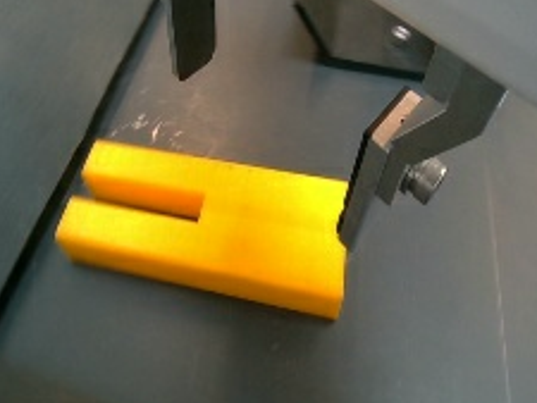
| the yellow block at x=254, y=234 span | 14.5cm. |
